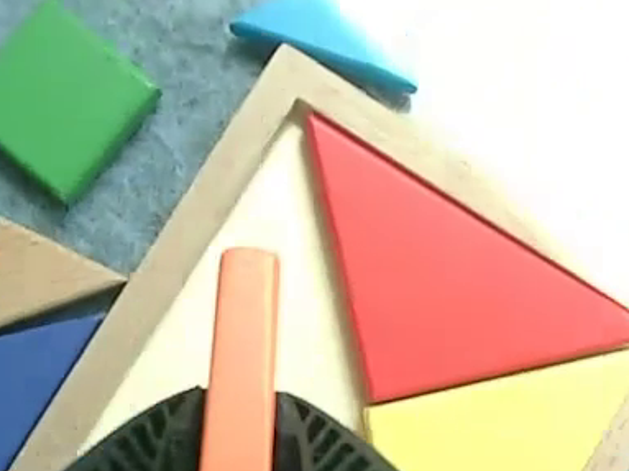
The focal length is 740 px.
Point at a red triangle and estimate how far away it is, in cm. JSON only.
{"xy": [442, 281], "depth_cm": 17.1}
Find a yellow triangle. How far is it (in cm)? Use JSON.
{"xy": [508, 445], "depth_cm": 16.9}
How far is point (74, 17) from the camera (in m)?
0.176
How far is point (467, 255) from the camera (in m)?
0.172
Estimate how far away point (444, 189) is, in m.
0.173
